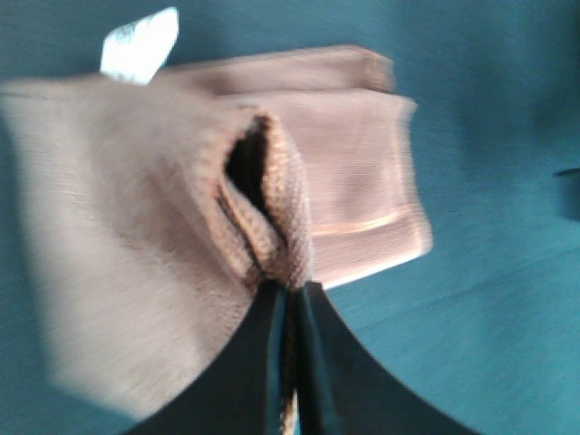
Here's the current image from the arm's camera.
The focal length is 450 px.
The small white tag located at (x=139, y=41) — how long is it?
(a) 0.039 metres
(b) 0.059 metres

a

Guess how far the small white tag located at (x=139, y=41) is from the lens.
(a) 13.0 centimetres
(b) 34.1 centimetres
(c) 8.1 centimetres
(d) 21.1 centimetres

d

